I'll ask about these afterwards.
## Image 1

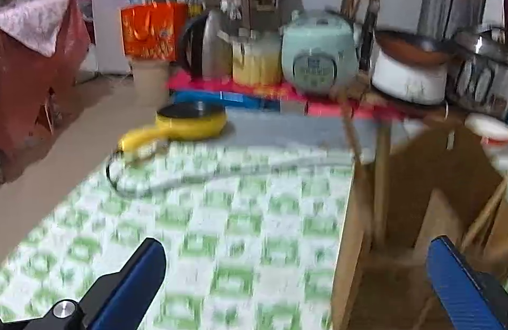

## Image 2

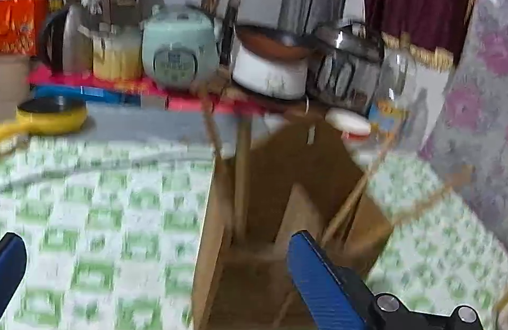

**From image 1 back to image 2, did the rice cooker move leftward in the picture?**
Yes.

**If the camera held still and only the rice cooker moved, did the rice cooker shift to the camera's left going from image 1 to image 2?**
Yes.

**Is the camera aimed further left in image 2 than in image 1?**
No.

